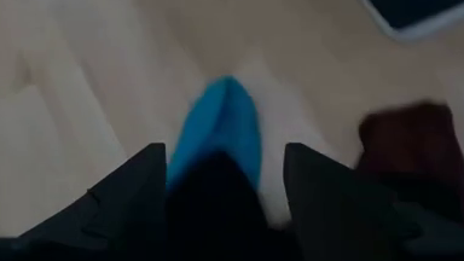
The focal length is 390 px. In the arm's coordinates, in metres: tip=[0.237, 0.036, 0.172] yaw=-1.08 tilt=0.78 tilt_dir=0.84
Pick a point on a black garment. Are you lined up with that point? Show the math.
Black garment: at (210, 218)
Spot straight below the gripper: (285, 208)
Gap right in the picture ≈ -0.048 m
Gap up in the picture ≈ -0.007 m
Picture right, in the arm's axes = (cos(yaw), sin(yaw)) = (cos(-1.08), sin(-1.08)) = (0.471, -0.882)
Picture up, in the arm's axes = (-sin(yaw), cos(yaw)) = (0.882, 0.471)
Move = gap right × picture right + gap up × picture up = -0.048 × (0.471, -0.882) + (-0.007) × (0.882, 0.471) = (-0.029, 0.039) m
New position = tip + move = (0.237, 0.036) + (-0.029, 0.039) = (0.208, 0.075) m
Length of the move = √((-0.029)² + 0.039²) = 0.049 m
Lined up (within 0.02 m)? 0.049 ≥ 0.02, so no
